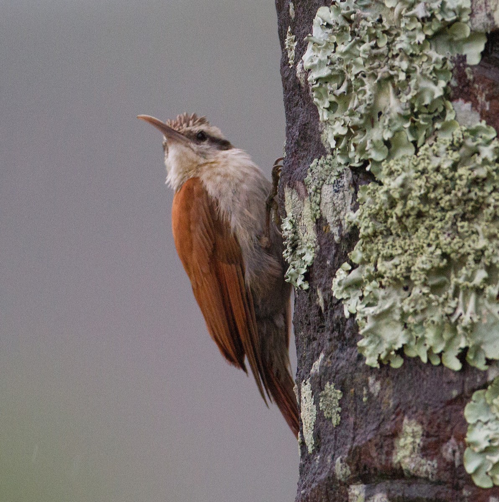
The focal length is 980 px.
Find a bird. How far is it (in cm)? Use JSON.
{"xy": [232, 251], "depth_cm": 47.2}
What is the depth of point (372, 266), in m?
0.308
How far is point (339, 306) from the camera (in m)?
0.319
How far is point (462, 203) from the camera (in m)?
0.296
